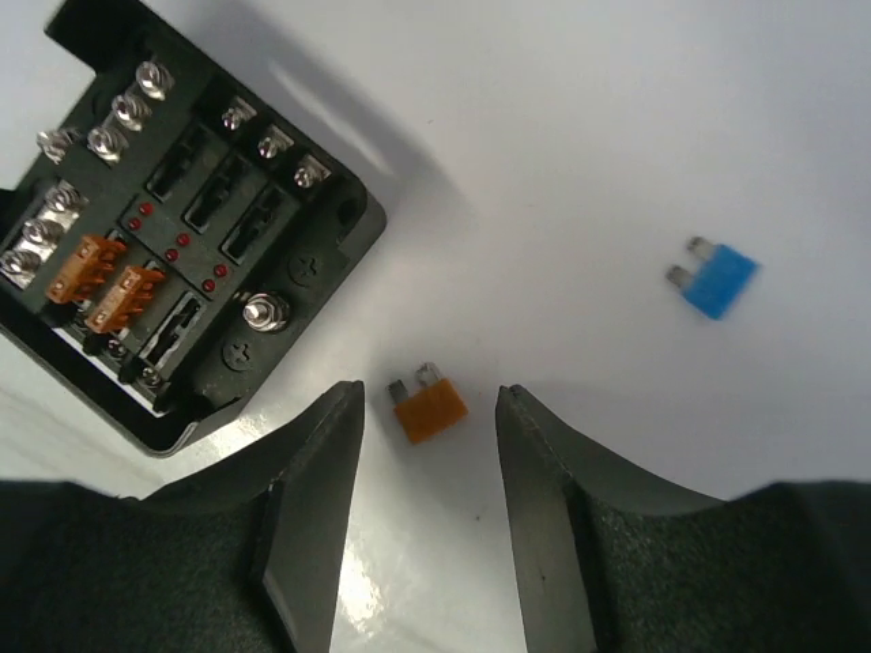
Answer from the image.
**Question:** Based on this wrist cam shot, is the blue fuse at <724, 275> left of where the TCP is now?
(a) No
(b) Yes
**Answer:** (a)

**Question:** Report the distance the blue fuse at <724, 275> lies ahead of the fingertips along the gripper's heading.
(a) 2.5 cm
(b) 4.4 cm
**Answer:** (a)

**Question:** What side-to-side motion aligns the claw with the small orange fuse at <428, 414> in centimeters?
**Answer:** 0.2 cm to the right

